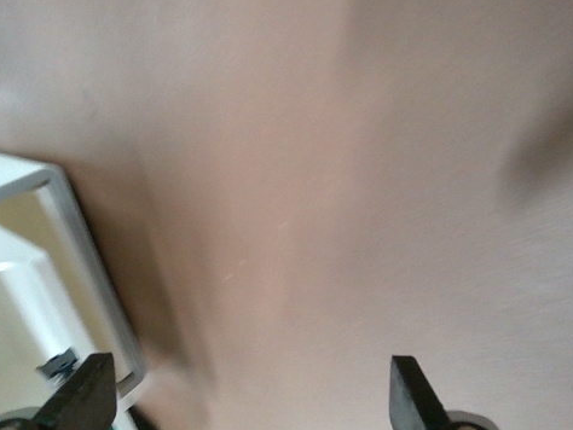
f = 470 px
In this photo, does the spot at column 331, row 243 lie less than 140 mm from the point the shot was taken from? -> No
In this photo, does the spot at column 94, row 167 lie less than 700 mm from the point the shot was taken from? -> Yes
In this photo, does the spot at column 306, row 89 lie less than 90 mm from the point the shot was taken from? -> No
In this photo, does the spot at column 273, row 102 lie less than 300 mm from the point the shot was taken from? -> Yes
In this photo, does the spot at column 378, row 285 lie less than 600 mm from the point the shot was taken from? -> Yes
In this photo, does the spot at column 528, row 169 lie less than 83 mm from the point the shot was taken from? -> No
